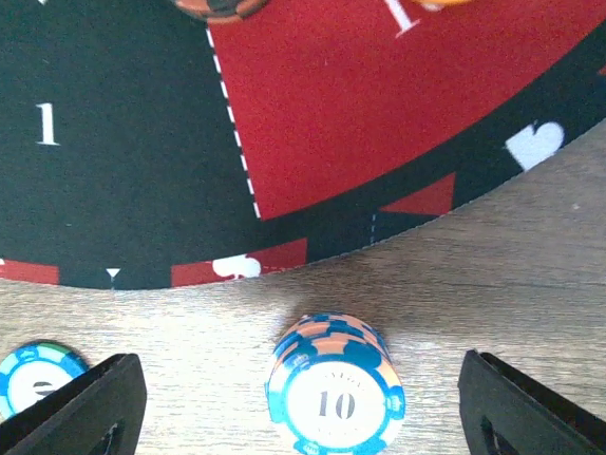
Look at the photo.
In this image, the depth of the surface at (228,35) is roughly 12 cm.
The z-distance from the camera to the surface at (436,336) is 13 cm.
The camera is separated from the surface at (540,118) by 12 cm.
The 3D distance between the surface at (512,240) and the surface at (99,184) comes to 13 cm.
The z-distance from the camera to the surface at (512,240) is 13 cm.
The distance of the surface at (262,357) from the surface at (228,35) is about 10 cm.
